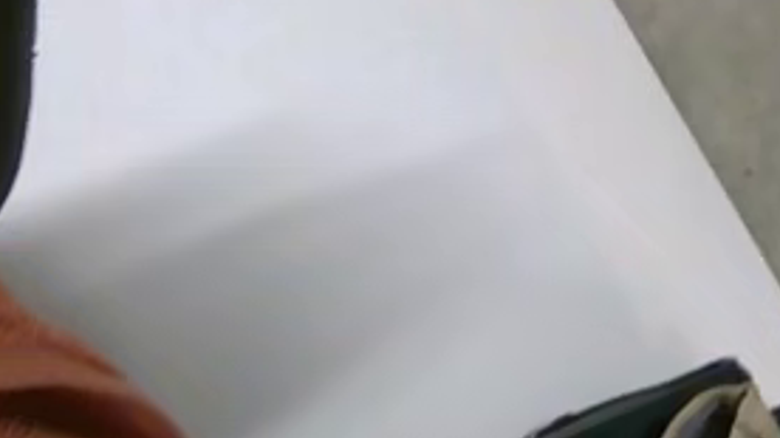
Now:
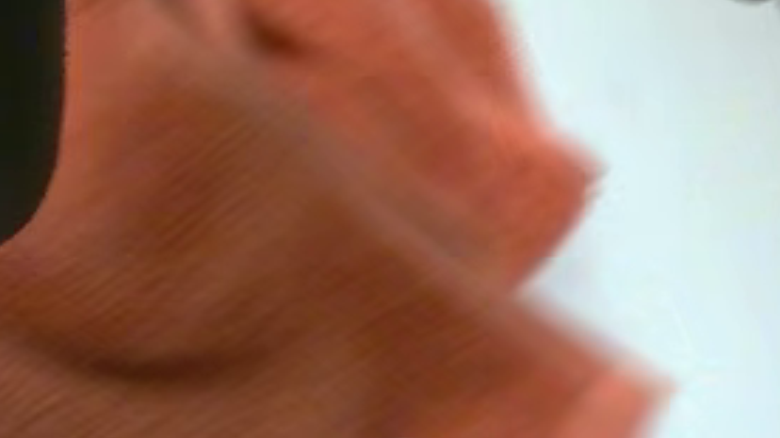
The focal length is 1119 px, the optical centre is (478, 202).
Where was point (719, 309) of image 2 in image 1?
out of view
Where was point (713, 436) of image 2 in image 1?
[309, 88]
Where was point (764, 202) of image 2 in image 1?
out of view
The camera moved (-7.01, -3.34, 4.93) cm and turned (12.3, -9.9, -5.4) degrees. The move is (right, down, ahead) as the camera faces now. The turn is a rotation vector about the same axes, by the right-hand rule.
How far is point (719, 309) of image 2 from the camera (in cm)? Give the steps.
Same point in image 1: out of view, so can't triangulate
Estimated depth: about 42.6 cm
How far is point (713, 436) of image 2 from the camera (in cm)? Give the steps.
Same point in image 1: (309, 88)
Lens distortion: small
With the camera's turn undone = (309, 88) rotated by (-12.3, 9.9, 5.4) degrees = (504, 323)
Parallax in x = 504 - 713 = -209 px
Pixels from centre = 504 - 478 = 26 px
Depth = (focal length * move right - pixels from centre * move ahead) / parallax = (1119 * (-7.01) - 26 * 4.93) / (-209) = (-7844.19 - 128.18) / (-209) = -7972.37 / (-209) = 38.1 cm
